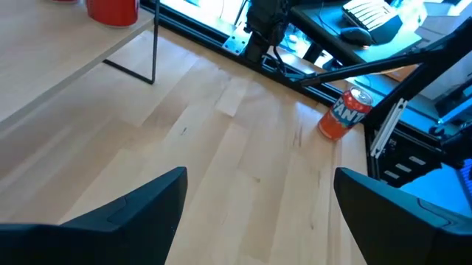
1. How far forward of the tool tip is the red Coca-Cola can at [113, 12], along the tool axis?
0.250 m.
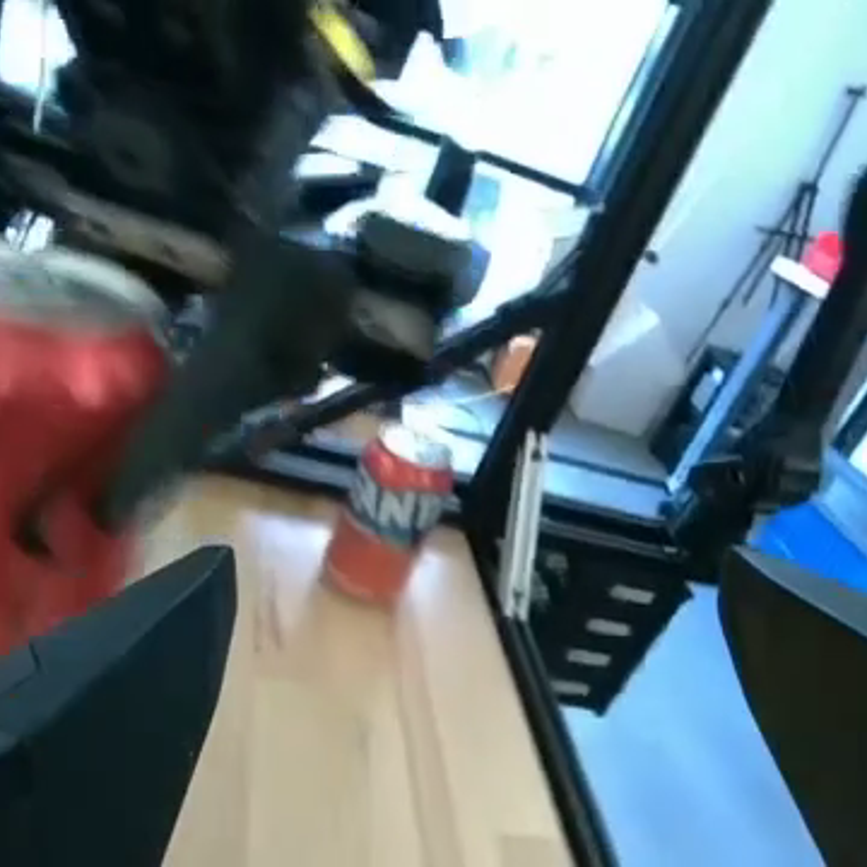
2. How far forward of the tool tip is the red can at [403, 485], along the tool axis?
0.381 m.
